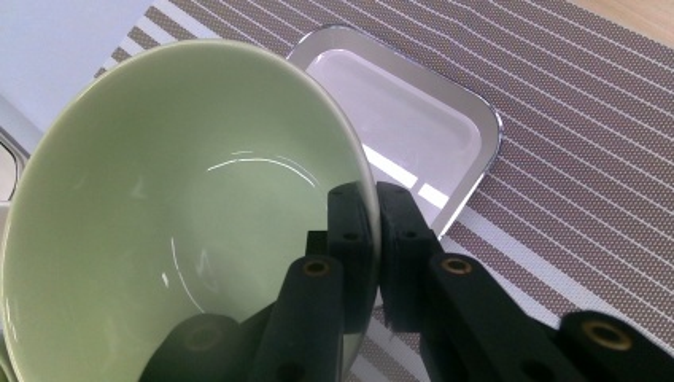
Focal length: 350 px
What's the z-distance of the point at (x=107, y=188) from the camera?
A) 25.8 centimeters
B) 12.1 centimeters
B
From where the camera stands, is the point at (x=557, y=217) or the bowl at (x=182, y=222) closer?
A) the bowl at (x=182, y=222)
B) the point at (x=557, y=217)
A
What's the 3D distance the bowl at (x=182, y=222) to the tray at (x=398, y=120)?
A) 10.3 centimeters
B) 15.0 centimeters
B
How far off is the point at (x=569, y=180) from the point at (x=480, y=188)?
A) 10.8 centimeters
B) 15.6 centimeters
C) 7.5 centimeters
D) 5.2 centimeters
D
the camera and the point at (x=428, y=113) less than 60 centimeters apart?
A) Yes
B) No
A
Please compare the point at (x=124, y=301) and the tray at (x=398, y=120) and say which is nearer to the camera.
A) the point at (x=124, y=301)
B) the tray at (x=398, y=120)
A
